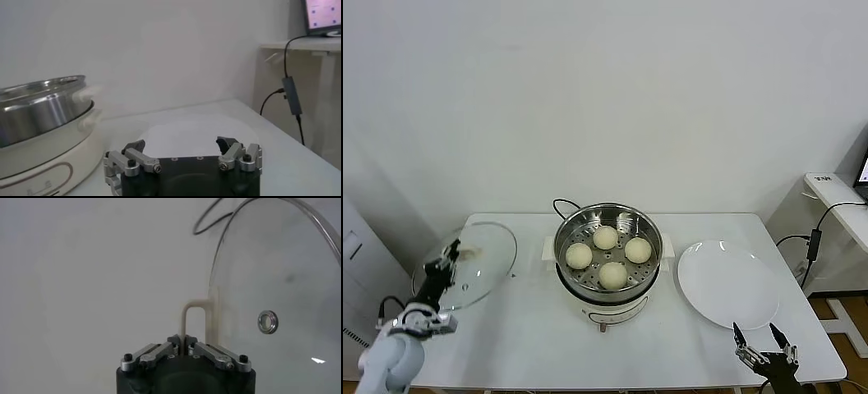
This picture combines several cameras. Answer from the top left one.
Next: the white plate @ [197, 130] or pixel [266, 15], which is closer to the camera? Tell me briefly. The white plate @ [197, 130].
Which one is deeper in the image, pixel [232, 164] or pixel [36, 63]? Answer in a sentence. It's pixel [36, 63].
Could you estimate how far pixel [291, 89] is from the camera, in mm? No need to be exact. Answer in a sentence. I'd estimate 535 millimetres.
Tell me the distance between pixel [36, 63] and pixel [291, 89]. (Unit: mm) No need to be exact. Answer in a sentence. The distance is about 880 millimetres.
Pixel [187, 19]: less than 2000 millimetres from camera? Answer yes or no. Yes.
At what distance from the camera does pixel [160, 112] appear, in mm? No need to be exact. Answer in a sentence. It's about 757 millimetres away.
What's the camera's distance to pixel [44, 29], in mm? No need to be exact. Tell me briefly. Approximately 618 millimetres.
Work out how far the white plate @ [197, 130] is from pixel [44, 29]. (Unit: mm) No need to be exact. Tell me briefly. About 634 millimetres.
